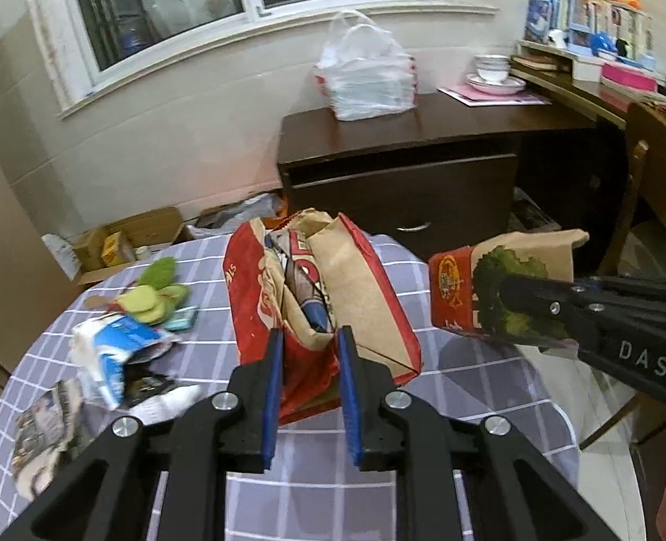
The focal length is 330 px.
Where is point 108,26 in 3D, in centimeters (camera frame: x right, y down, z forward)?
(-84.0, -93.1, 75.9)

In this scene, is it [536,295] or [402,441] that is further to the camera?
[536,295]

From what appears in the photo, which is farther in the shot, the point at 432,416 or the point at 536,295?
the point at 536,295

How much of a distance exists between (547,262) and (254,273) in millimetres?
138

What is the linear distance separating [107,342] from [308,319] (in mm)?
210

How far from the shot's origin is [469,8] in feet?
2.42

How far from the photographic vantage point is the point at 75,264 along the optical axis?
3.379 ft

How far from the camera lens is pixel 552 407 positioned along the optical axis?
0.566 feet

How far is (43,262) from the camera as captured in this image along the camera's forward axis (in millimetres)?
755

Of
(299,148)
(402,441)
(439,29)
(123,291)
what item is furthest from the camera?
(439,29)

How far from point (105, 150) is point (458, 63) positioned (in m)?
1.31

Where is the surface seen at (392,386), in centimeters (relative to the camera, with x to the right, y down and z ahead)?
(1.7, 3.2, 8.6)

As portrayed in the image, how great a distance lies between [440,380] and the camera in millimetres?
209

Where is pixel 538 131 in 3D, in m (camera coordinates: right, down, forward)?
(0.518, -0.333, 0.641)

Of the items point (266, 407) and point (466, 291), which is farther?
point (466, 291)

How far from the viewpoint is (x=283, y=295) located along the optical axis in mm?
126

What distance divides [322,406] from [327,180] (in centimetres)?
61.9

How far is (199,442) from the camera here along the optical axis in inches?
2.30

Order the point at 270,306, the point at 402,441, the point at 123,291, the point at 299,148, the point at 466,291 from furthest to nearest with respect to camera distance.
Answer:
the point at 299,148
the point at 123,291
the point at 466,291
the point at 270,306
the point at 402,441

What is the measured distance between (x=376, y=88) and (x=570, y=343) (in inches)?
32.14

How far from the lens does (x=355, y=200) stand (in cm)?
72.8

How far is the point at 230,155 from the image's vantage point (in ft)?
3.45

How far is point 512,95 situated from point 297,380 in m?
1.09
